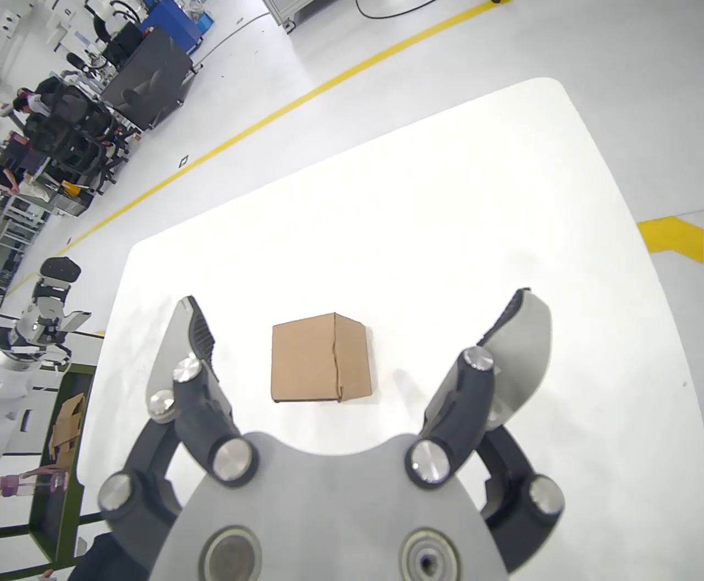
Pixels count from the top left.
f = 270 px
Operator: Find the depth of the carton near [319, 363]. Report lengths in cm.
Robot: about 26.0 centimeters
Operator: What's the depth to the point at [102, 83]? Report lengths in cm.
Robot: about 250.9 centimeters
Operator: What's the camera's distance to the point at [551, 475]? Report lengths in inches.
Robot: about 8.1 inches
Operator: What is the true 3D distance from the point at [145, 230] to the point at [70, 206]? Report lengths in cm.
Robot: about 188.7 centimeters
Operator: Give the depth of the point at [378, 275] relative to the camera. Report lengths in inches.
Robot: about 13.9 inches
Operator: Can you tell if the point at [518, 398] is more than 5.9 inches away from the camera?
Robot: no
